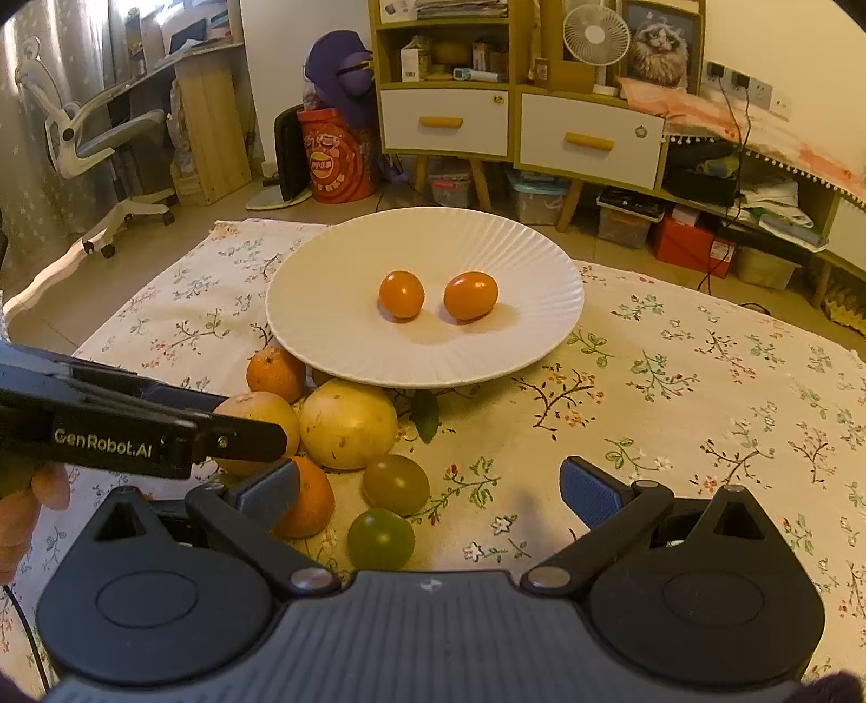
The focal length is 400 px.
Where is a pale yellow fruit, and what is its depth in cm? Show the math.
Pixel: (347, 418)
Edge pixels: (300, 415), (395, 437)
Size in pixels = sqrt((395 - 300)**2 + (437 - 415)**2) = 98 px
Actual size ~ 4.9 cm
Depth = focal length * actual size / size in pixels = 400 * 4.9 / 98 = 20.0 cm
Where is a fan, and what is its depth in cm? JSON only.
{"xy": [602, 45], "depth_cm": 70.4}
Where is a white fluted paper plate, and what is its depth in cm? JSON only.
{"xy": [323, 293], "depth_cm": 27.4}
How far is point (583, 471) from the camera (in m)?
0.112
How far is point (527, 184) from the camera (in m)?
1.004
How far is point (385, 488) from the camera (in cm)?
17.4
